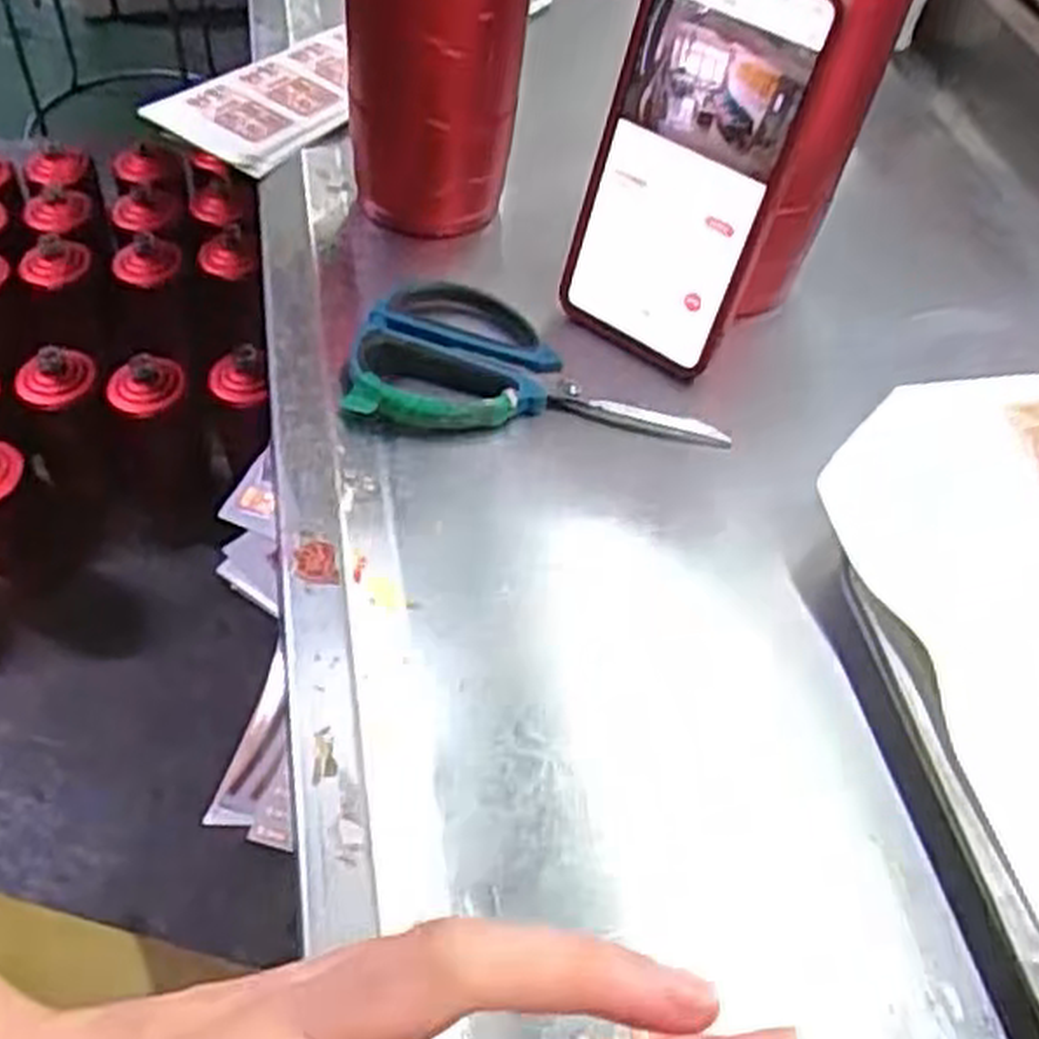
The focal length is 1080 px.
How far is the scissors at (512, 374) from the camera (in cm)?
48.4
